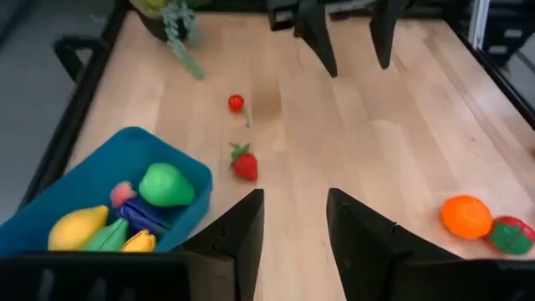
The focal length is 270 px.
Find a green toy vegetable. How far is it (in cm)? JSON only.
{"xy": [165, 188], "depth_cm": 28.8}
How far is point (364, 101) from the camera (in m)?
0.453
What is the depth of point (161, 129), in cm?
38.5
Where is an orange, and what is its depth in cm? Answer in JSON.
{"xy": [465, 213], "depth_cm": 31.0}
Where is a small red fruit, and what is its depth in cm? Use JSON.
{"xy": [244, 160], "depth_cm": 33.6}
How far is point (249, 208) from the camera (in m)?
0.084
